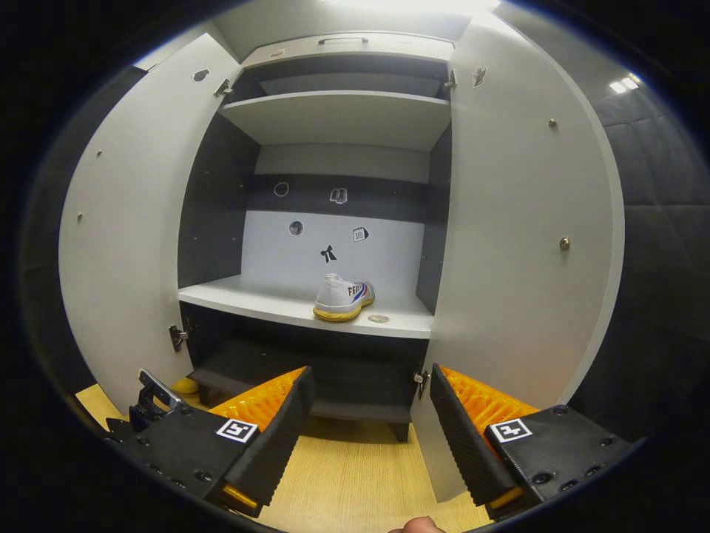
[request] Looking at this photo, is the surface at (370, 302) or the surface at (457, 162) farther from where the picture was taken?
[a] the surface at (370, 302)
[b] the surface at (457, 162)
[reply] [a]
[request] Distance from the surface at (345, 170) to the surface at (465, 368)?
[a] 269 millimeters
[b] 576 millimeters
[c] 126 millimeters
[reply] [b]
[request] I need the depth offset of the surface at (345, 170) relative to the surface at (222, 409), please.
[a] 506 millimeters
[b] 265 millimeters
[reply] [a]
